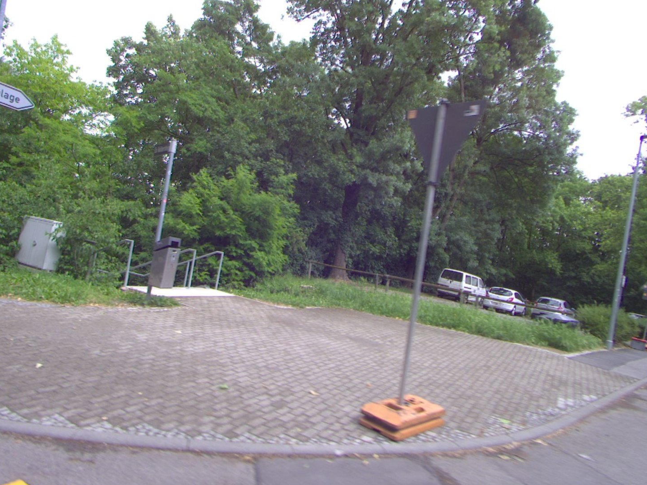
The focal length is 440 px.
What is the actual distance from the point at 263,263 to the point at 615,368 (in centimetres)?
1029

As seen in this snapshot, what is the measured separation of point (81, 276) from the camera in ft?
29.0

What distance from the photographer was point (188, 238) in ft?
53.3

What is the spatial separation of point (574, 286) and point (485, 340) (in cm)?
5505

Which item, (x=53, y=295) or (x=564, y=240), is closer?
(x=53, y=295)

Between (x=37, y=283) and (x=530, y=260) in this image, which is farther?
(x=530, y=260)

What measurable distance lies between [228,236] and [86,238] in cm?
674

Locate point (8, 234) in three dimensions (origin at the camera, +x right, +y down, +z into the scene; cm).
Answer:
(-678, -18, 912)

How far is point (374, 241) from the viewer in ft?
87.2

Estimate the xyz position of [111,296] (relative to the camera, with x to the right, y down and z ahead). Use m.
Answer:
(-3.87, 0.94, 7.82)

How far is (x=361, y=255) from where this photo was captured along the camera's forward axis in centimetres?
2553

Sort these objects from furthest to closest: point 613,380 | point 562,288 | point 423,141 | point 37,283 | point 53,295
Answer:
point 562,288, point 613,380, point 37,283, point 53,295, point 423,141

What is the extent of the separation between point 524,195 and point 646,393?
1063 inches

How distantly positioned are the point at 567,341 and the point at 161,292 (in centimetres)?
964

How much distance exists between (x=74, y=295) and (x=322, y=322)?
4.68 m

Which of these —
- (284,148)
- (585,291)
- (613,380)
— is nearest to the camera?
(613,380)

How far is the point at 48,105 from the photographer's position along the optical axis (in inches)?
1238

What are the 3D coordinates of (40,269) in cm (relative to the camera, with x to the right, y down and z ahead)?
(-579, 53, 873)

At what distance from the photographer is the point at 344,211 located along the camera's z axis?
22.9 m

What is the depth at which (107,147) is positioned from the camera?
16.8 metres

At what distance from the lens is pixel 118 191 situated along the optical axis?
19.7 meters

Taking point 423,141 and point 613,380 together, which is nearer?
point 423,141

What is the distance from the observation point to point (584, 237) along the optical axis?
63.1m
